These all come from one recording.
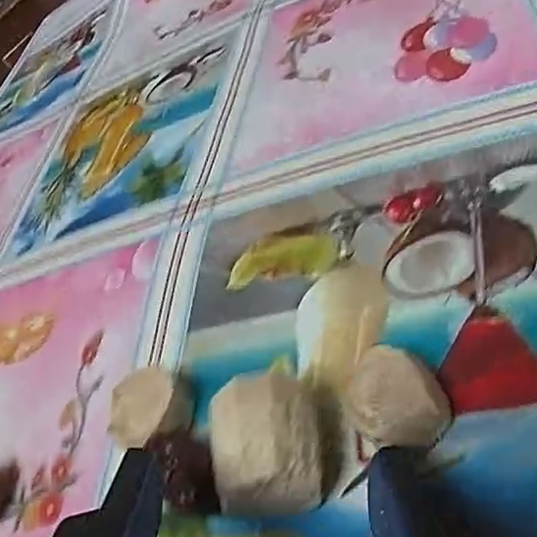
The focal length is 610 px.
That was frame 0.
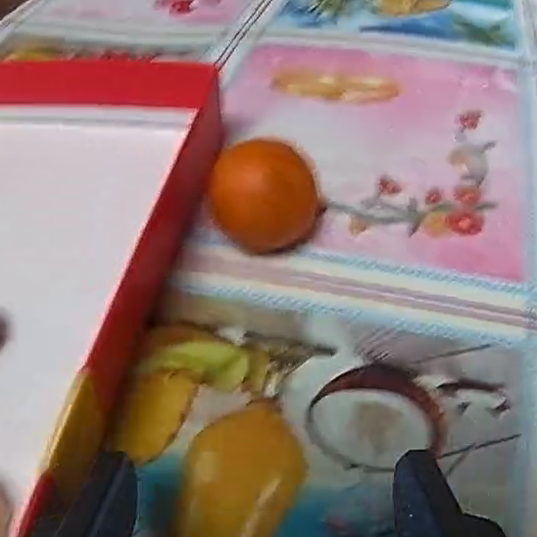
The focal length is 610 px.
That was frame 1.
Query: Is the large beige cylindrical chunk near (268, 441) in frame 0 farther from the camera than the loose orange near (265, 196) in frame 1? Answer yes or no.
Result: No.
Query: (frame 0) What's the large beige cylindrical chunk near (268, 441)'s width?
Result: 2.5 centimeters.
